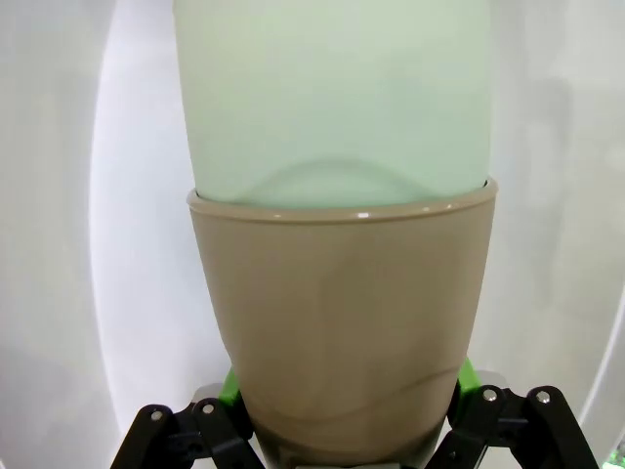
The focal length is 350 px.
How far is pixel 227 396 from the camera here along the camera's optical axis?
10.2cm

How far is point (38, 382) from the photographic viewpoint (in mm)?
218

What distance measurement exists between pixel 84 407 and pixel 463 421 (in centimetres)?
28.4

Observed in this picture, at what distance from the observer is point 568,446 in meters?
0.06

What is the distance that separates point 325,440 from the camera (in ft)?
0.28

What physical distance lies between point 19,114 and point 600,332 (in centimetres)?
50.9

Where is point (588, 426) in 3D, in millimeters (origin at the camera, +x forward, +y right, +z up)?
(261, 300, -202)

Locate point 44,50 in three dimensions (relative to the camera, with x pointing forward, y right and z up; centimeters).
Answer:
(13.6, -15.2, 10.8)

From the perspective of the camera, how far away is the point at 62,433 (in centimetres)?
22.1

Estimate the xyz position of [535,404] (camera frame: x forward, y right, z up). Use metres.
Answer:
(0.078, 0.062, -0.046)

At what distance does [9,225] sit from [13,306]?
71 mm

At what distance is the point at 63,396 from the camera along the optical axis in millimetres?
224

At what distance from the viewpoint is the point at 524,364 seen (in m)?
0.27

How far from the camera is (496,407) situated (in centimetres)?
8.3

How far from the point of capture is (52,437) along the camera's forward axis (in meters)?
0.22
